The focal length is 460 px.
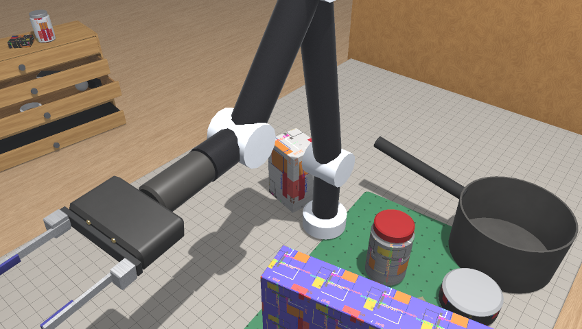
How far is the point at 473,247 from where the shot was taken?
697mm

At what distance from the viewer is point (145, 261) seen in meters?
0.419

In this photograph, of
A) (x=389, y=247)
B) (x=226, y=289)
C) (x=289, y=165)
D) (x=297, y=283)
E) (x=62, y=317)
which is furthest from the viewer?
(x=289, y=165)

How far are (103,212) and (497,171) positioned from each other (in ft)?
2.583

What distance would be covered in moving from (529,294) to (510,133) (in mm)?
469

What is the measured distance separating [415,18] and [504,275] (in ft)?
2.422

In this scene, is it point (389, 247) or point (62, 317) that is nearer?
point (62, 317)

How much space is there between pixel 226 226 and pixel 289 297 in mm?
357

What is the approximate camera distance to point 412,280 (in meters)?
0.721

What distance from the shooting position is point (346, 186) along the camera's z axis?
2.975ft

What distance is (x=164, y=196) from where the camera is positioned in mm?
463

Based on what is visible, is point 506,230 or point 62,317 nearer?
point 62,317

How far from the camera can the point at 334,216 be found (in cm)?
78.3

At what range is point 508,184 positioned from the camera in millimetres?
782

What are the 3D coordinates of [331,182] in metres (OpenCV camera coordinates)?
(0.062, 0.028, 0.711)

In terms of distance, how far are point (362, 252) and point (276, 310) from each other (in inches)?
11.68

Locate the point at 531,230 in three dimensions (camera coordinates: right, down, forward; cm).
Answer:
(41.5, 11.4, 79.7)

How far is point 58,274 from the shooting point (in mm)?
729

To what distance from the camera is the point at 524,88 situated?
42.99 inches

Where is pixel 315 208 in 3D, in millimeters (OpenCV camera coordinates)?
(41, 74, 776)

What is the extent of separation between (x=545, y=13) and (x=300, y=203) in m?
0.675

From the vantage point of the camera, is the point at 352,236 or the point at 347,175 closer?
the point at 347,175

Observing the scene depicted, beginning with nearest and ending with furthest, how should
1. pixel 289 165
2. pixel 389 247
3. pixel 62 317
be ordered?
pixel 62 317 → pixel 389 247 → pixel 289 165
